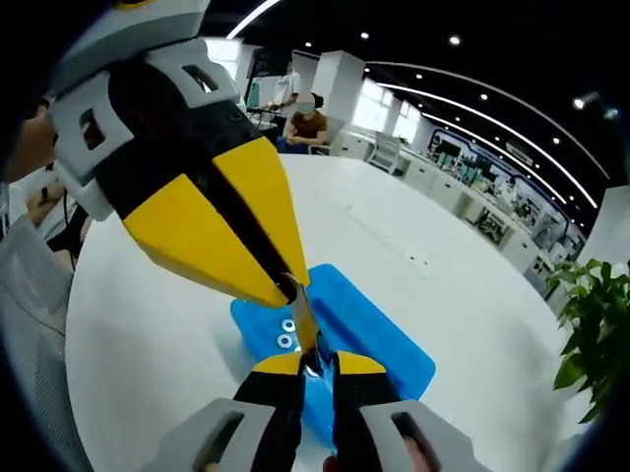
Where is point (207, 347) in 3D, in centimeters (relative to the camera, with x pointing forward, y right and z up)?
(17.4, -11.4, -10.2)

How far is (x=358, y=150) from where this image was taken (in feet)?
9.38

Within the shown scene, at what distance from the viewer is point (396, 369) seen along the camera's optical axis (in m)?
0.19

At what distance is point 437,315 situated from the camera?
0.29 meters

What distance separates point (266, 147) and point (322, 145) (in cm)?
219.2

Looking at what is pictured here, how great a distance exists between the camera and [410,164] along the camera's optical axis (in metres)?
2.30

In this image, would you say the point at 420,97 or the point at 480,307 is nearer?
the point at 480,307

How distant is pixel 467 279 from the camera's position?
39.6cm

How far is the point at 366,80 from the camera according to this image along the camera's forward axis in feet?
11.59

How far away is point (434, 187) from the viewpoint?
83.90 inches

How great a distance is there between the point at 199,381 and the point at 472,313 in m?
0.44

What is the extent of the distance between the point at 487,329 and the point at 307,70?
4896mm

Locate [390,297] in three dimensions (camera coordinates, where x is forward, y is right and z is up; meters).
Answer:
(0.300, 0.111, -0.075)

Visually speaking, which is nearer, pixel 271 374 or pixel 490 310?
pixel 271 374

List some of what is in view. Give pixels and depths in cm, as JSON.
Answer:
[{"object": "tweezers", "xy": [303, 325], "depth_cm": 7.6}, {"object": "blue rectangular container", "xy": [379, 339], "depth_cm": 20.3}]

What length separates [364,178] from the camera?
2.540 feet

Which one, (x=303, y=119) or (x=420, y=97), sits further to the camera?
(x=420, y=97)

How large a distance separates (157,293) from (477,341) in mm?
494
